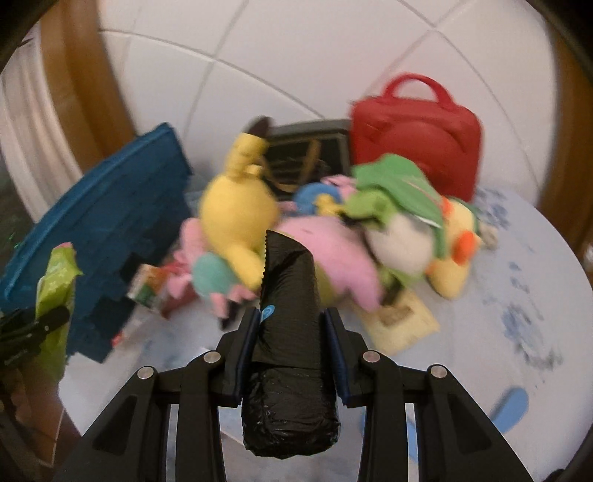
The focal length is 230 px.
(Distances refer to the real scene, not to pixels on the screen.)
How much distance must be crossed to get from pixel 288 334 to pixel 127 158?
19.60 inches

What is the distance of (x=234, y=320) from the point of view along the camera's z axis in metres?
0.362

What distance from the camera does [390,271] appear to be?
268 mm

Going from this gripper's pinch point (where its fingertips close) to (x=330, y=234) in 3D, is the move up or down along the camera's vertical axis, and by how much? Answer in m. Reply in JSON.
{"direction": "up", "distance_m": 0.063}

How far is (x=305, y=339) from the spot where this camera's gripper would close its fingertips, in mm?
34

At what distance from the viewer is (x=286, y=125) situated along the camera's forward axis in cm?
54.4

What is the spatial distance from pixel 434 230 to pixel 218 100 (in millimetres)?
677

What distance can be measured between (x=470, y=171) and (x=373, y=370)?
0.486 meters

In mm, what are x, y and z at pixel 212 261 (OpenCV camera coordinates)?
(-128, 14, 348)

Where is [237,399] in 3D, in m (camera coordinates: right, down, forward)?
(-0.018, 0.047, 0.062)

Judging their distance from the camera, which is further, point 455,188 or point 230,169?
point 455,188

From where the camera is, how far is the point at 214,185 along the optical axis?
0.318 meters

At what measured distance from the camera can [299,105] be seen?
53.1 cm

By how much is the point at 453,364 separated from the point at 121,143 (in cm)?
109.9

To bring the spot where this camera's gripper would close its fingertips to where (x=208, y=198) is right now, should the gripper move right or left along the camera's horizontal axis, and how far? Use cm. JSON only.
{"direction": "left", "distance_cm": 12.6}

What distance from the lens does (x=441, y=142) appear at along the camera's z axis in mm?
329

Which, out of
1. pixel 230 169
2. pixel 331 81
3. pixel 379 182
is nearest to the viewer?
pixel 379 182

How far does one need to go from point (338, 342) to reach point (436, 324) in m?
0.286

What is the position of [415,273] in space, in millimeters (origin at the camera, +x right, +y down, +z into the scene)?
(149, 24, 247)

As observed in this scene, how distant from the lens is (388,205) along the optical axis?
23.2cm

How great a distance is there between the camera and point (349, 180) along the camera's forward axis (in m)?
0.463

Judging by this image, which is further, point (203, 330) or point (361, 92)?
point (361, 92)

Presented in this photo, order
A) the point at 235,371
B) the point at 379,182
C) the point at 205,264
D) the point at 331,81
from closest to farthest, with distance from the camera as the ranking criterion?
the point at 235,371
the point at 379,182
the point at 205,264
the point at 331,81

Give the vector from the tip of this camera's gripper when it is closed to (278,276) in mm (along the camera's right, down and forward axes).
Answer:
(-9, -23, 3)

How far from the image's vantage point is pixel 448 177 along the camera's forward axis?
37.1 cm

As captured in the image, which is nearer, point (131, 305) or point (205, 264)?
point (205, 264)

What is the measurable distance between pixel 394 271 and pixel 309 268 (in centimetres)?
16.6
